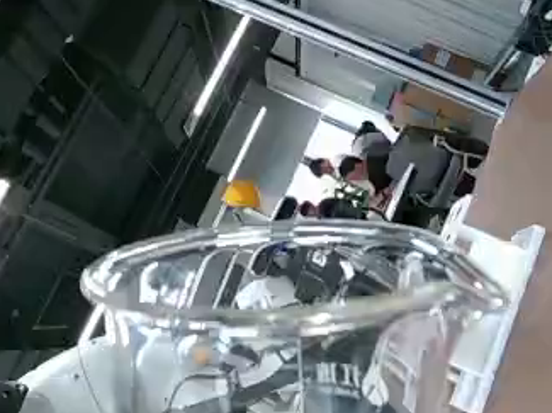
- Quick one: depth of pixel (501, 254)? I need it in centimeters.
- 72.2 cm
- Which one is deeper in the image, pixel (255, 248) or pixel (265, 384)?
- Pixel (255, 248)
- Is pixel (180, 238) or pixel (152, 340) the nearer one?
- Pixel (152, 340)
